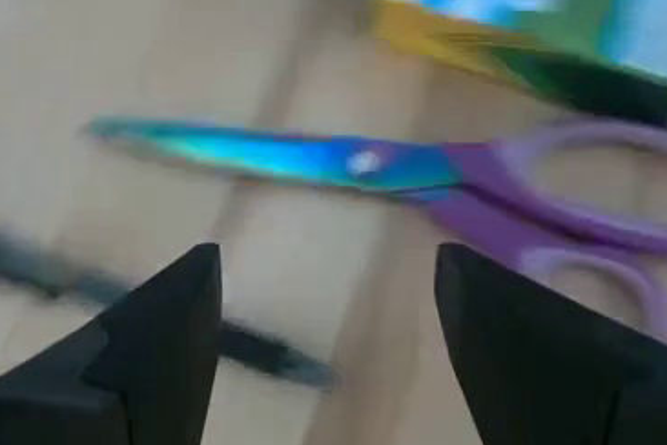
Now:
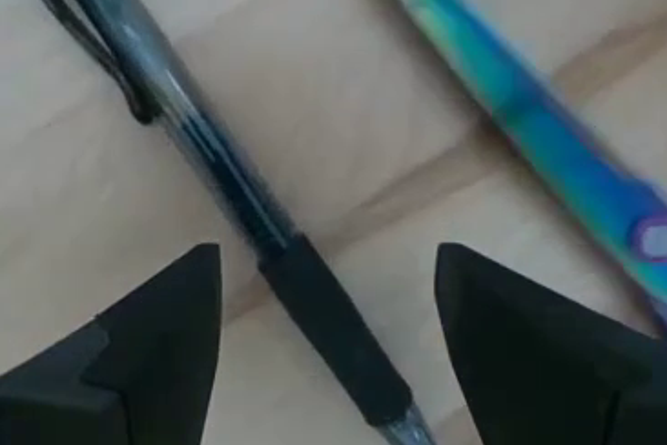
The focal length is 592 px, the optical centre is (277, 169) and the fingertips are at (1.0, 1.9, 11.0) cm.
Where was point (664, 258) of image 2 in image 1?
[372, 168]
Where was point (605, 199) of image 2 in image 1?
[316, 161]
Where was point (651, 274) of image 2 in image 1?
[377, 181]
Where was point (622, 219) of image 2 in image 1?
[335, 165]
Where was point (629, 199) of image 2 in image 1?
[332, 151]
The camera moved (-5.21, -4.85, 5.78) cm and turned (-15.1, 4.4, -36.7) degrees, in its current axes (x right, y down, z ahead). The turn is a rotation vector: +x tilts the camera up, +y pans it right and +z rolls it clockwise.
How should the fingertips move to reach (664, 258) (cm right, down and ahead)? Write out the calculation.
Same point in image 1: (372, 168)
Lens distortion: small
Corrected for the turn = (372, 168) rotated by (15.1, -4.4, 36.7) degrees = (361, 64)
Shift in x = 361 - 664 = -303 px
Pixels from centre = 361 - 277 = 84 px
Depth = (focal length × move right - pixels from centre × move ahead) / shift = (592 × (-5.21) - 84 × 5.78) / (-303) = (-3084.32 - 485.52) / (-303) = -3569.84 / (-303) = 11.8 cm
Right of the camera = (x - centre x) × depth / focal length = (664 - 277) × 11.8 / 592 = 7.7 cm
Down from the camera = (y - centre y) × depth / focal length = (258 - 169) × 11.8 / 592 = 1.8 cm
From the fingertips = (right, down, depth) - fingertips = (7.7, 1.8, 11.8) - (1.0, 1.9, 11.0) = (6.7, -0.1, 0.8) cm
Between the fingers? no
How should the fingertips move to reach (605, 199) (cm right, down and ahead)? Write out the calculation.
Same point in image 1: (316, 161)
Lens distortion: small
Corrected for the turn = (316, 161) rotated by (15.1, -4.4, 36.7) degrees = (320, 24)
Shift in x = 320 - 605 = -285 px
Pixels from centre = 320 - 277 = 43 px
Depth = (focal length × move right - pixels from centre × move ahead) / shift = (592 × (-5.21) - 43 × 5.78) / (-285) = (-3084.32 - 248.54) / (-285) = -3332.86 / (-285) = 11.7 cm
Right of the camera = (x - centre x) × depth / focal length = (605 - 277) × 11.7 / 592 = 6.5 cm
Down from the camera = (y - centre y) × depth / focal length = (199 - 169) × 11.7 / 592 = 0.6 cm
From the fingertips = (right, down, depth) - fingertips = (6.5, 0.6, 11.7) - (1.0, 1.9, 11.0) = (5.5, -1.3, 0.7) cm
Between the fingers? no
